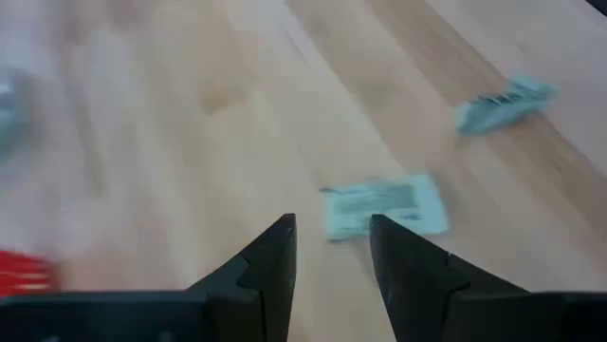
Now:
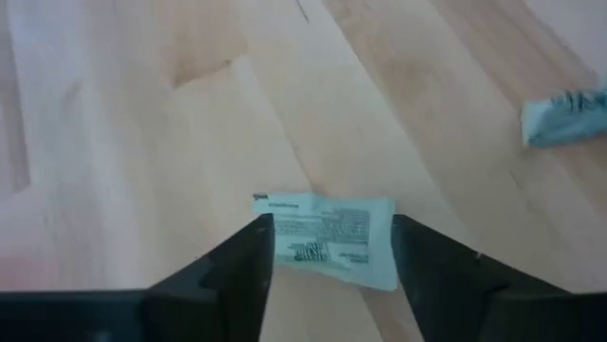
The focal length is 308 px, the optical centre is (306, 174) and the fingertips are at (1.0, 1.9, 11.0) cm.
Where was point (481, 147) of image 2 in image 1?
[431, 139]
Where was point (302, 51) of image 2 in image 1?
[298, 81]
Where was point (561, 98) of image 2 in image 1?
[477, 101]
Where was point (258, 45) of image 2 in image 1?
[265, 78]
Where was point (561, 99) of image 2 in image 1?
[477, 102]
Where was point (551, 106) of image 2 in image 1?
[471, 108]
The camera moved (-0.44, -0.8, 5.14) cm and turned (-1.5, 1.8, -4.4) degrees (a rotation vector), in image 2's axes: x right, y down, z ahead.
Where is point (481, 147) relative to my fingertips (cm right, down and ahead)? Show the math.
In image 1: (431, 139)
Lens distortion: small
Corrected for the turn = (431, 139) rotated by (1.5, -1.8, 4.4) degrees = (423, 141)
Parallax in x = 423 - 481 = -58 px
Pixels from centre = 423 - 306 = 117 px
Depth = (focal length × move right - pixels from centre × move ahead) / parallax = (308 × (-0.44) - 117 × 5.14) / (-58) = (-135.52 - 601.38) / (-58) = -736.9 / (-58) = 12.7 cm
Right of the camera = (x - centre x) × depth / focal length = (481 - 306) × 12.7 / 308 = 7.2 cm
Down from the camera = (y - centre y) × depth / focal length = (147 - 174) × 12.7 / 308 = -1.1 cm
From the fingertips = (right, down, depth) - fingertips = (7.2, -1.1, 12.7) - (1.0, 1.9, 11.0) = (6.2, -3.0, 1.7) cm
Between the fingers? no
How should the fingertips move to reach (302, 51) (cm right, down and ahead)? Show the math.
In image 1: (298, 81)
Lens distortion: small
Corrected for the turn = (298, 81) rotated by (1.5, -1.8, 4.4) degrees = (296, 71)
Parallax in y = 71 - 51 = 20 px
Pixels from centre = 71 - 174 = -103 px
Depth = (focal length × move down - pixels from centre × move ahead) / parallax = (308 × (-0.8) - (-103) × 5.14) / 20 = (-246.4 - (-529.42)) / 20 = 283.02 / 20 = 14.2 cm
Right of the camera = (x - centre x) × depth / focal length = (302 - 306) × 14.2 / 308 = -0.2 cm
Down from the camera = (y - centre y) × depth / focal length = (51 - 174) × 14.2 / 308 = -5.7 cm
From the fingertips = (right, down, depth) - fingertips = (-0.2, -5.7, 14.2) - (1.0, 1.9, 11.0) = (-1.2, -7.6, 3.2) cm
Between the fingers? no
